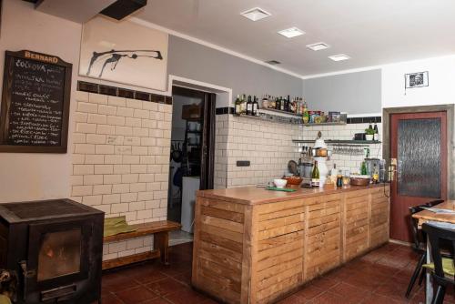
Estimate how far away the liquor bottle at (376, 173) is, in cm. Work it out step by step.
Edges: (375, 164), (376, 183)
Actual size ≈ 28.6 cm
Apparent size = √((376 − 375)² + (183 − 164)²) = 19 px
Focal length ≈ 320 px
Depth = focal length × actual size ÷ apparent size = 320 × 28.6 ÷ 19 = 481.7 cm
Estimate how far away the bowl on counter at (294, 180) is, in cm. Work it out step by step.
Edges: (283, 178), (302, 178)
Actual size ≈ 21.6 cm
Apparent size = 302 − 283 = 19 px
Depth = focal length × actual size ÷ apparent size = 320 × 21.6 ÷ 19 = 363.8 cm
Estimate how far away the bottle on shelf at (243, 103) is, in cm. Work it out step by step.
Edges: (243, 93), (243, 113)
Actual size ≈ 29.5 cm
Apparent size = 113 − 93 = 20 px
Depth = focal length × actual size ÷ apparent size = 320 × 29.5 ÷ 20 = 472.0 cm
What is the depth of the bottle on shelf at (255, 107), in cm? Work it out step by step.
Edges: (255, 95), (255, 116)
Actual size ≈ 30.5 cm
Apparent size = 116 − 95 = 21 px
Depth = focal length × actual size ÷ apparent size = 320 × 30.5 ÷ 21 = 464.8 cm
